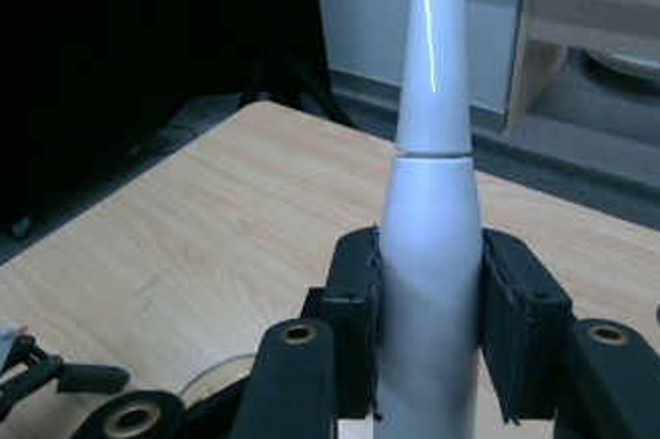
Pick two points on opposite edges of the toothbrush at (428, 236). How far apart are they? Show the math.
Actual size ≈ 2.1 cm
Endpoints: (379, 235), (482, 238)
Size in pixels = √((482 − 379)² + (238 − 235)²) = 103 px
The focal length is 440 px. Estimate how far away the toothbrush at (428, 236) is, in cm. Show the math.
Distance = focal length × actual size / size in pixels = 440 × 2.1 / 103 = 9.0 cm
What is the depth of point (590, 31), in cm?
114.7
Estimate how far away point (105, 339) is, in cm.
35.0
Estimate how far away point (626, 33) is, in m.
1.108
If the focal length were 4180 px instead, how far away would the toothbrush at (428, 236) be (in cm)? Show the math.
Distance = focal length × actual size / size in pixels = 4180 × 2.1 / 103 = 85.2 cm
